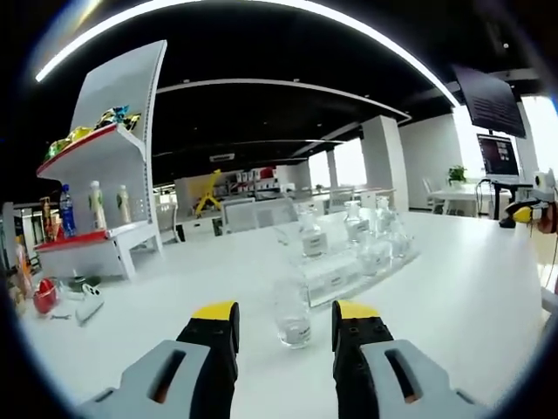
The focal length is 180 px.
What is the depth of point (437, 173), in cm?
347.2
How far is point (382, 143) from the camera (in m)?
3.799
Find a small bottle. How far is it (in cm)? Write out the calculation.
Pixel: (355, 224)
Opposite edges: (350, 200), (360, 235)
Size in the image = √((360 − 350)² + (235 − 200)²) = 36 px
Physical size ≈ 7.8 cm
Distance = focal length × physical size / size in the image = 180 × 7.8 / 36 = 39.0 cm
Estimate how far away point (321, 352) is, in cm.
18.0
